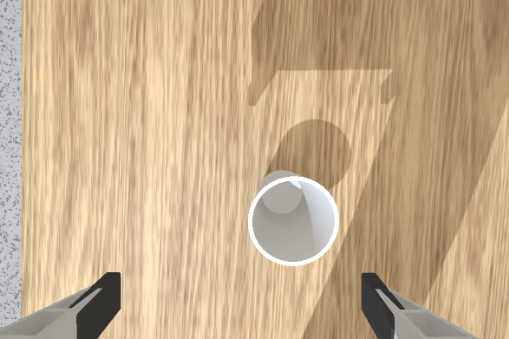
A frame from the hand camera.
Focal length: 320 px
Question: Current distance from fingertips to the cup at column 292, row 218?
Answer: 17.8 centimeters

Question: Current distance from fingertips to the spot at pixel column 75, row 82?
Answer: 27.3 centimeters

